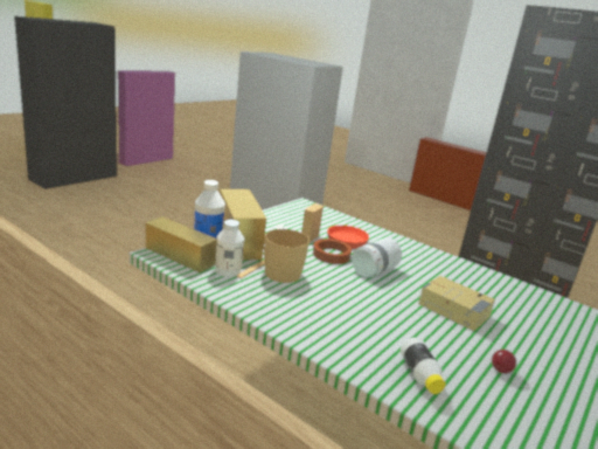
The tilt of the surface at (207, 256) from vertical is 0 deg.
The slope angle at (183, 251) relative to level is 90 deg.
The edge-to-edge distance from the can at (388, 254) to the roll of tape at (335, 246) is 31 mm.
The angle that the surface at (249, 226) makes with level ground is 90 deg.
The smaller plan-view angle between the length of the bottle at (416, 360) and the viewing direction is 14 deg.
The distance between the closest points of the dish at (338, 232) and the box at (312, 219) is 19 mm.
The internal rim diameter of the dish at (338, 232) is 109 mm.
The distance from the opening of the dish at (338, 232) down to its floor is 18 mm.
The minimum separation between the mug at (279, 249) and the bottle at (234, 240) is 46 mm.
